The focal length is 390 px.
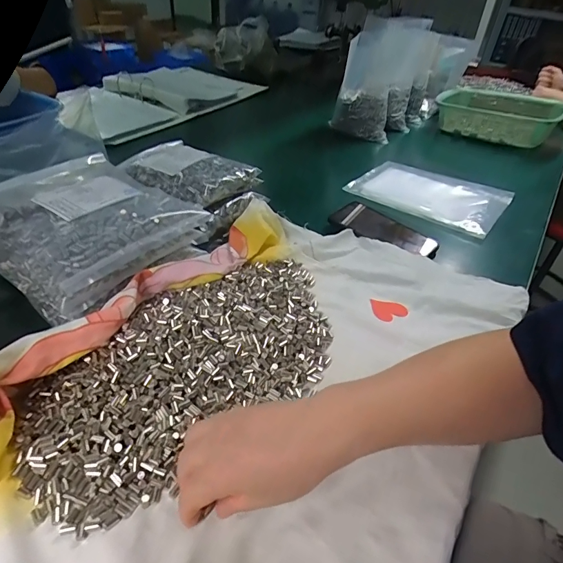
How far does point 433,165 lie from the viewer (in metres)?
1.04

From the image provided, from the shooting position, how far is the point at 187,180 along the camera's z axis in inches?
21.01

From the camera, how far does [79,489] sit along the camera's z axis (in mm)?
309

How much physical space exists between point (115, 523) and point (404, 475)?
0.769 ft

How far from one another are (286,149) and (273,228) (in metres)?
0.66

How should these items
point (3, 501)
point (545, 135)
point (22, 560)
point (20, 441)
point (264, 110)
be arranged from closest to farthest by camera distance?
point (22, 560) → point (3, 501) → point (20, 441) → point (545, 135) → point (264, 110)

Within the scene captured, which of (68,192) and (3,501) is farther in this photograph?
(68,192)

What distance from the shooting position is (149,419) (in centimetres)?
34.0

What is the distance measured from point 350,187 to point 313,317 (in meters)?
0.38

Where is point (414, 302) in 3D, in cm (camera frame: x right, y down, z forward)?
(16.9, 2.7, 50.1)

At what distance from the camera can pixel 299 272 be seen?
542mm

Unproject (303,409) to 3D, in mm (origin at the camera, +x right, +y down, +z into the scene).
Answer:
(15, 90, 278)

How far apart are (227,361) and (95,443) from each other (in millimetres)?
133

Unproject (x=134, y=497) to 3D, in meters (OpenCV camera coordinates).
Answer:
(-0.114, 0.168, 0.306)

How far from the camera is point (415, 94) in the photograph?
106.3 centimetres

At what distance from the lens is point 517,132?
92.6cm

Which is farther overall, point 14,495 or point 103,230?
point 103,230

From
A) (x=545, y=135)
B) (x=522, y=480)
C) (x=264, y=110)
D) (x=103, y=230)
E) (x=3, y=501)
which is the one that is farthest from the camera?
(x=264, y=110)

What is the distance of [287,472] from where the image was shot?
0.853 feet

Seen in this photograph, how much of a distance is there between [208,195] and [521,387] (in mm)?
413

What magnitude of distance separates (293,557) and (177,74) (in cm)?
138.8

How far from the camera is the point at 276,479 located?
0.847 feet

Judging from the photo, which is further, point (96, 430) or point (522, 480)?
point (522, 480)
